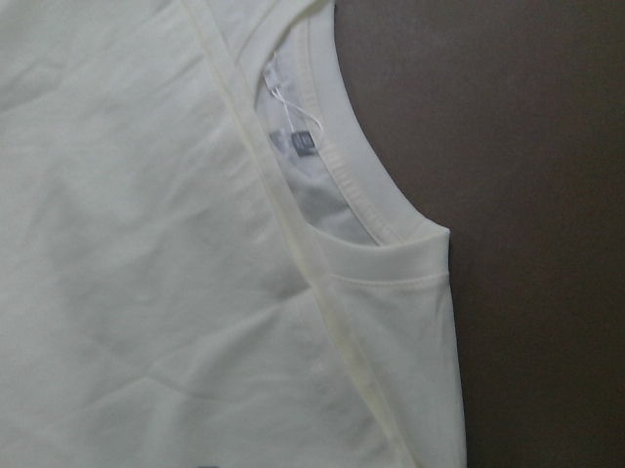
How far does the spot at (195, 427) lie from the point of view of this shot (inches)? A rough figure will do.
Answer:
It's about 10 in away.
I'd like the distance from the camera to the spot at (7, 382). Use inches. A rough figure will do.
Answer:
It's roughly 11 in from the lens.
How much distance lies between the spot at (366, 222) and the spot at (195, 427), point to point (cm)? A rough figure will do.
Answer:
They're about 15 cm apart.
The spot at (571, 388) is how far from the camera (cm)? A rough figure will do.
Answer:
The spot at (571, 388) sits about 21 cm away.
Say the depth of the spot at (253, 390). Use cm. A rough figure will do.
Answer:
The camera is 24 cm from the spot at (253, 390).
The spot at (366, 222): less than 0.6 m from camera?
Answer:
Yes
